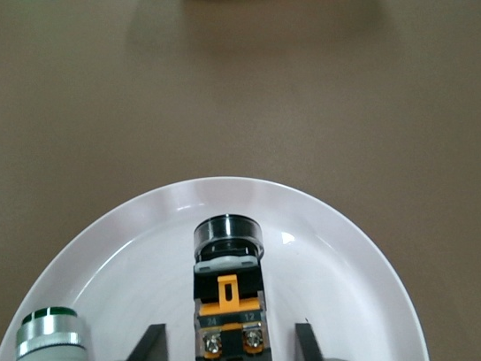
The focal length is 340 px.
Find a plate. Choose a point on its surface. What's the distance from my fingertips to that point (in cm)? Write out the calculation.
Where the fingertips would meet: pixel (229, 338), depth ≈ 16.4 cm
Plate: pixel (123, 274), depth ≈ 18.6 cm
Forward = object depth − fingertip depth = 18.6 − 16.4 = 2.2 cm
Right of the fingertips ≈ -6.0 cm
Down from the fingertips ≈ -2.6 cm
Distance = √(forward² + right² + down²) = √(2.2² + (-6.0)² + (-2.6)²) = 6.9 cm
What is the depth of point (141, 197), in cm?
19.9
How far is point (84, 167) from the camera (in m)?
0.243
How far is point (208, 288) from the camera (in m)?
0.155
